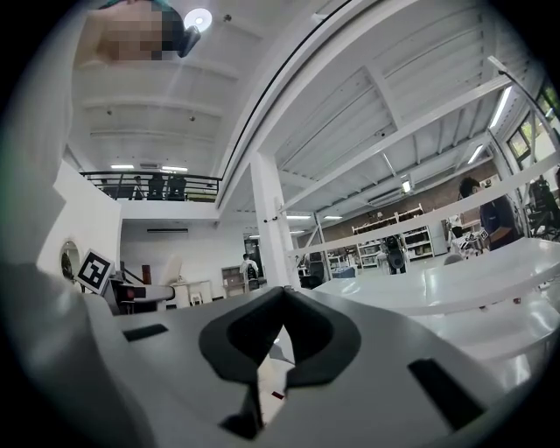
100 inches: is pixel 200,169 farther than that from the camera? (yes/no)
yes
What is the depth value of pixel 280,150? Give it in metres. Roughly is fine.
1.87 metres
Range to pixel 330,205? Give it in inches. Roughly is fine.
58 inches
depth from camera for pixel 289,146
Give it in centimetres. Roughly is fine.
182 centimetres
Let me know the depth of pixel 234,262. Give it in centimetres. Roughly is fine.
444 centimetres
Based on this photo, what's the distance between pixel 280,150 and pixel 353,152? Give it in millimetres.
1355 millimetres
